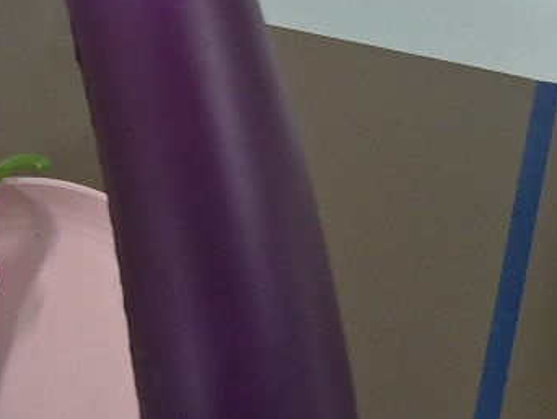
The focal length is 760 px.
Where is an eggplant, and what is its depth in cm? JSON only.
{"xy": [201, 235], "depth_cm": 10.1}
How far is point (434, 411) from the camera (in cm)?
32.4
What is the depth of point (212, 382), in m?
0.100
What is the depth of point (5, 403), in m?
0.338
